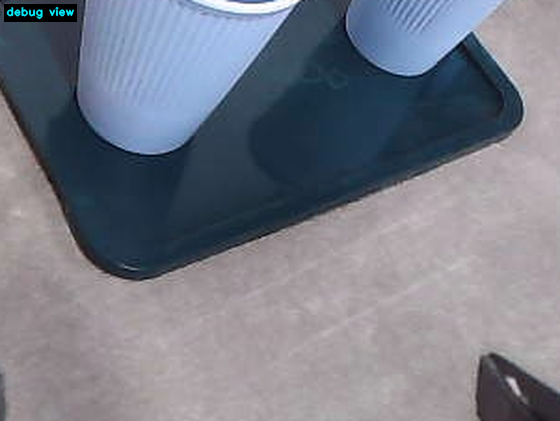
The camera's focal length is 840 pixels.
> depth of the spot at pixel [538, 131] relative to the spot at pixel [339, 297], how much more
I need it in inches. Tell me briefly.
Roughly 4.1 inches.
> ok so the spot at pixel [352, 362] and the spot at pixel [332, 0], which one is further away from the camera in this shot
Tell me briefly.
My answer is the spot at pixel [332, 0].
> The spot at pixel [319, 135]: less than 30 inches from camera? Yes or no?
Yes
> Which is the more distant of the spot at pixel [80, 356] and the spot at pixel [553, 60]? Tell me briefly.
the spot at pixel [553, 60]
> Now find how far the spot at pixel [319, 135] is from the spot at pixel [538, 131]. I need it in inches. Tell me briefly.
Around 5.6 inches.
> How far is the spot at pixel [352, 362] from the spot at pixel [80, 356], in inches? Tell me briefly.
Best guess: 4.4 inches.
